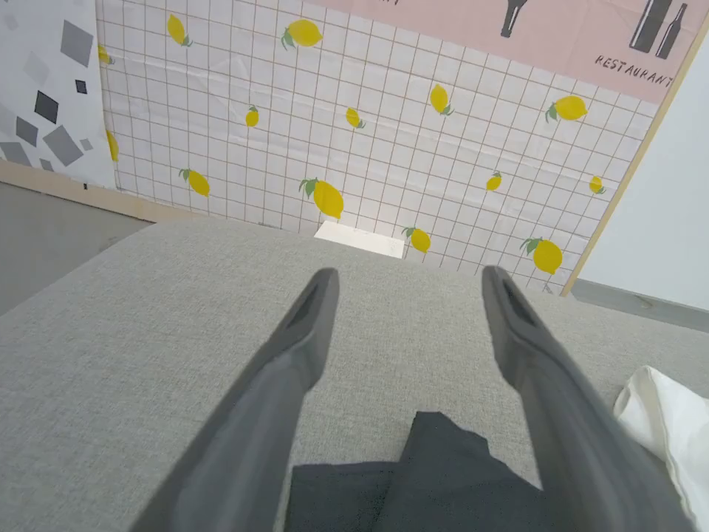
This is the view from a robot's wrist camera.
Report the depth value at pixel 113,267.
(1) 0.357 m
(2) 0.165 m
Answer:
(1)
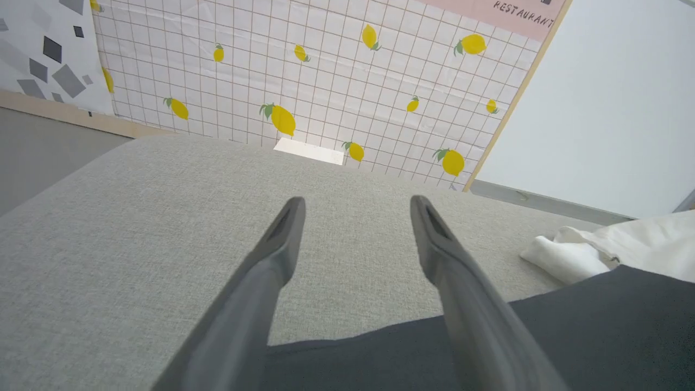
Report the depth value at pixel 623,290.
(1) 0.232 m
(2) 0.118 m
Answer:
(1)
